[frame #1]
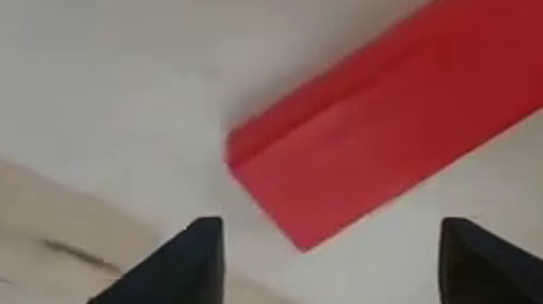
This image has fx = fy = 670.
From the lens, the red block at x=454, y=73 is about 5.4 inches away.
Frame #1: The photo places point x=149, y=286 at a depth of 3.1 inches.
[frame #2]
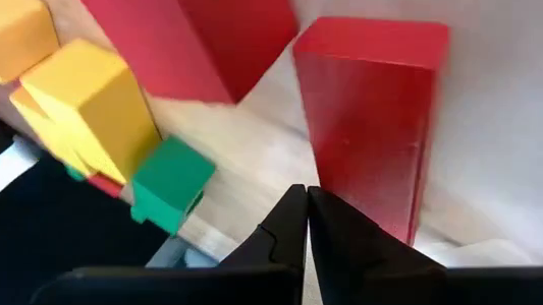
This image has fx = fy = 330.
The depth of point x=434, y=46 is 2.4 inches.
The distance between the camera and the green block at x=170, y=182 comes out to 6.5 inches.
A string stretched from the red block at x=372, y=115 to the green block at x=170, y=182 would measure 4.7 inches.
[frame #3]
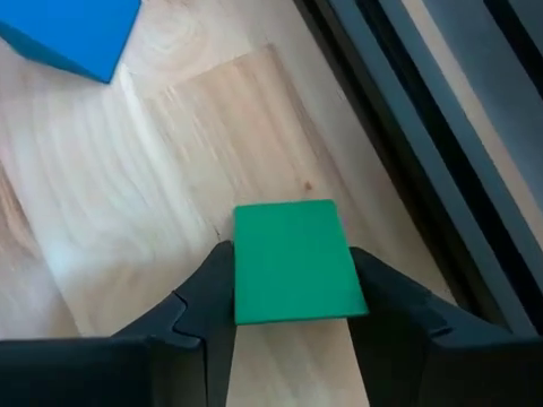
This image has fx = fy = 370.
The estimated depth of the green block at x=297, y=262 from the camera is 3.8 inches.
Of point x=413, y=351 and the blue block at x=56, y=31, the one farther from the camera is the blue block at x=56, y=31.
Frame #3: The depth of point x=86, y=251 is 4.2 inches.
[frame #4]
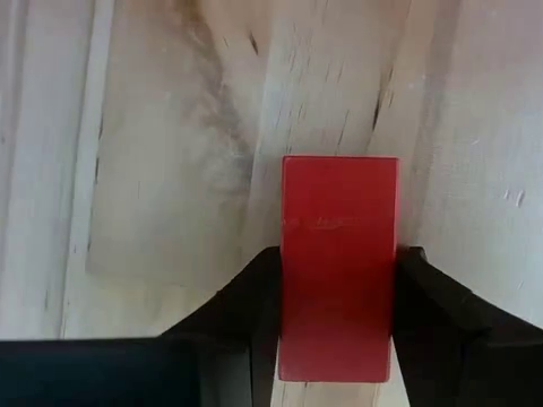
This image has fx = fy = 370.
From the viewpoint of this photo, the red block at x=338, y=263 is 3.5 inches away.
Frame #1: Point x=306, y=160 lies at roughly 5.7 inches from the camera.
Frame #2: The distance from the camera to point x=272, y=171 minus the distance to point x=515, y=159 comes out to 2.8 inches.
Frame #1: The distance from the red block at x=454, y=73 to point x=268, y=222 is 2.3 inches.
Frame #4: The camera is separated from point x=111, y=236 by 4.0 inches.
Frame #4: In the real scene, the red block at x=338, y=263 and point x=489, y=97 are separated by 2.3 inches, point to point.
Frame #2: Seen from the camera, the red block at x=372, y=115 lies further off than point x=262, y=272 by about 1.5 inches.
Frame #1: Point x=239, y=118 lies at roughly 6.0 inches from the camera.
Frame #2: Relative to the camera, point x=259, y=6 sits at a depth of 2.8 inches.
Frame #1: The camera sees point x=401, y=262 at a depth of 6.9 inches.
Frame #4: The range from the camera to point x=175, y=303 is 4.1 inches.
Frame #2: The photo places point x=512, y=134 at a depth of 2.9 inches.
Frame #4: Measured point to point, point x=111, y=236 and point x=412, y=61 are 3.6 inches apart.
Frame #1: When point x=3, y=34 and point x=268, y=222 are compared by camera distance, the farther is point x=268, y=222.
